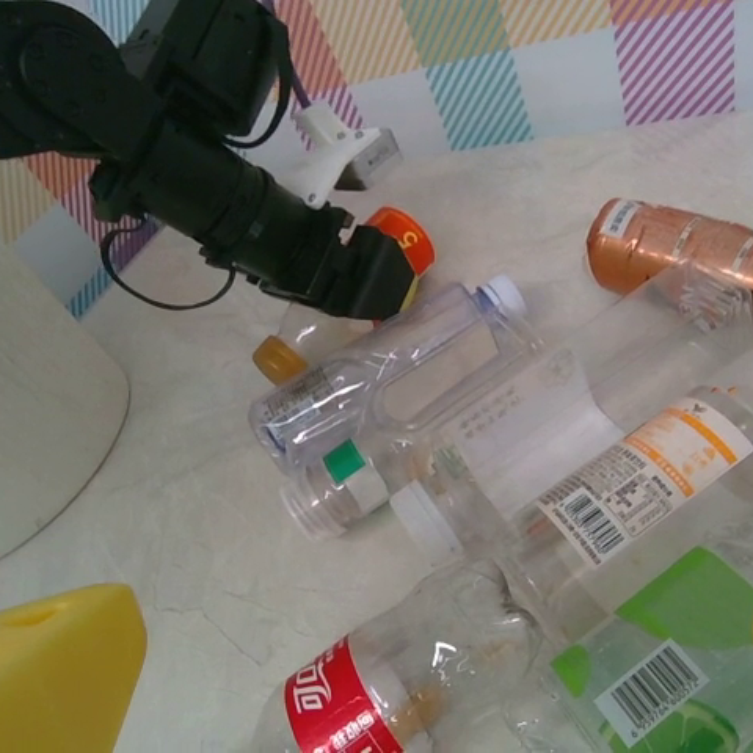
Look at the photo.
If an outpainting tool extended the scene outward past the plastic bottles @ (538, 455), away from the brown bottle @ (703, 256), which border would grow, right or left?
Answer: Left.
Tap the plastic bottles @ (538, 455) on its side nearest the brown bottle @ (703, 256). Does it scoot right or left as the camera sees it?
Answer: Left.
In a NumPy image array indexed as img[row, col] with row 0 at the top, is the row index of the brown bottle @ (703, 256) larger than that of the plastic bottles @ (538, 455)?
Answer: No.
